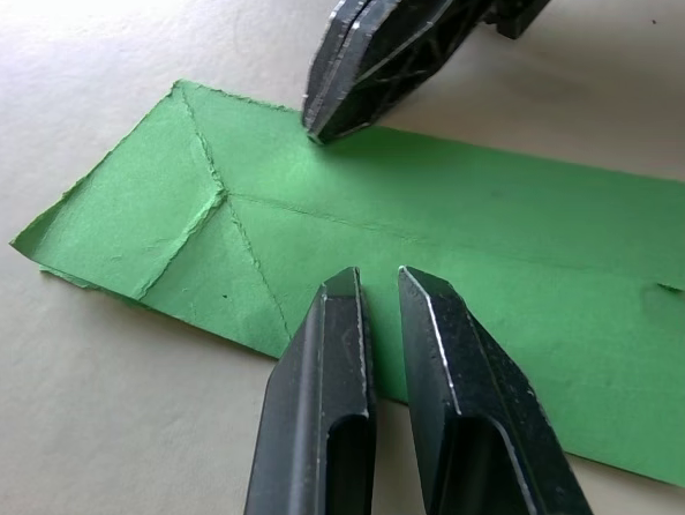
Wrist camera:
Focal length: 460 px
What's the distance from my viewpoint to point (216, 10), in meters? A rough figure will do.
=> ~0.15 m
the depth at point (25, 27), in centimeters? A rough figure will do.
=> ~15 cm
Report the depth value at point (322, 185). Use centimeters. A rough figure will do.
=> ~12 cm
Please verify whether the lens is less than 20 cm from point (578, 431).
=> yes
